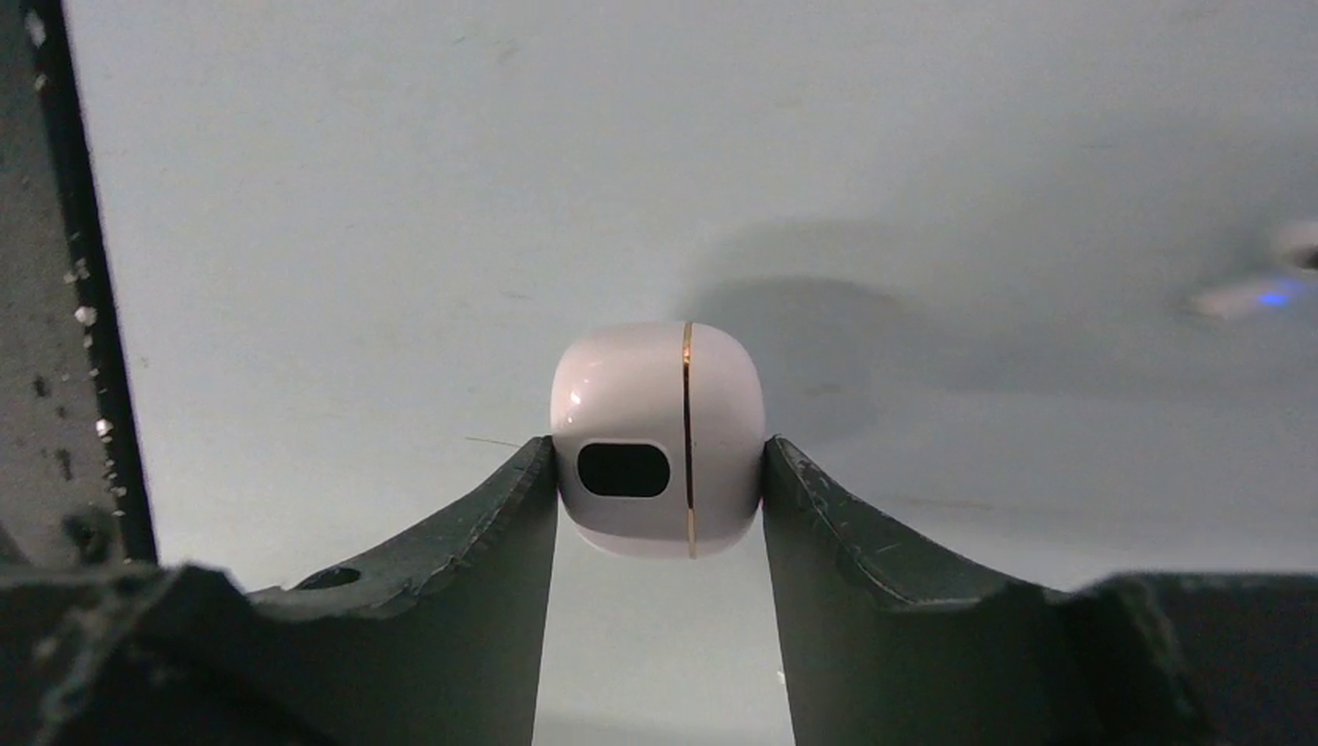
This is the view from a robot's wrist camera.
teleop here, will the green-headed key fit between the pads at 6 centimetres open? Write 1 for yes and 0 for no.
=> Not visible
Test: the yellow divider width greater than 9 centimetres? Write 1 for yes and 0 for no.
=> Yellow divider not visible
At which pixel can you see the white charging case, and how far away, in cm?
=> column 658, row 439, 13.3 centimetres
